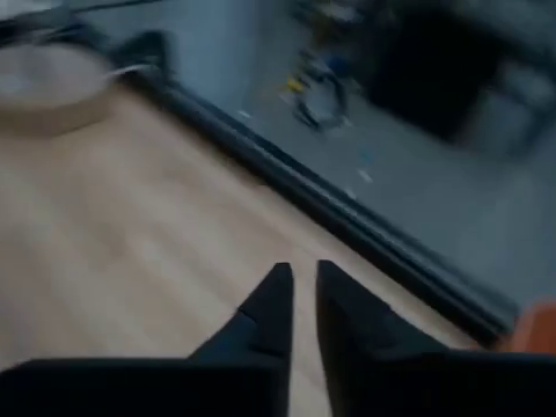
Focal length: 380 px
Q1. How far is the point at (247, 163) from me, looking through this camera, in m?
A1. 0.416 m.

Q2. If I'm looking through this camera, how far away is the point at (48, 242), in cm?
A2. 29.4 cm.

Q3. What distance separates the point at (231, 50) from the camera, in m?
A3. 2.544 m.

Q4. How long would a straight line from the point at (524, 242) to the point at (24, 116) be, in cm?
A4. 203.5 cm.

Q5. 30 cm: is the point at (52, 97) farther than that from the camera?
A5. Yes.

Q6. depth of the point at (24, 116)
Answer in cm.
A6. 36.5 cm.

